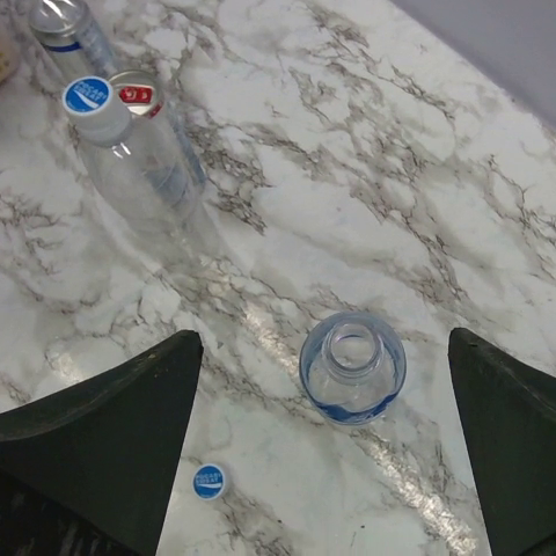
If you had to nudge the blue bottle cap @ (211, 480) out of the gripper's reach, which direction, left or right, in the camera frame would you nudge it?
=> left
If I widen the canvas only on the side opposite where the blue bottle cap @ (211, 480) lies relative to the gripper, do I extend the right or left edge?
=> right
